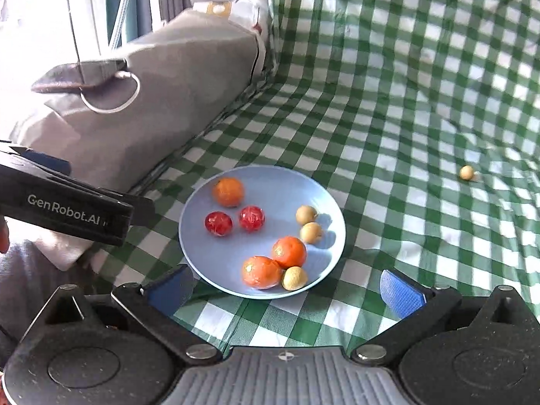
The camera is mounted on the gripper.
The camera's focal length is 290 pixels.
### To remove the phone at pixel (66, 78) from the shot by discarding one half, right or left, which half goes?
left

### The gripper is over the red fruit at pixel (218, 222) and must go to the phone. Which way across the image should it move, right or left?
left

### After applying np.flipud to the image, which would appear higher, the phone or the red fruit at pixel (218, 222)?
the red fruit

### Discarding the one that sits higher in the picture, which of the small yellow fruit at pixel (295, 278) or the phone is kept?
the small yellow fruit

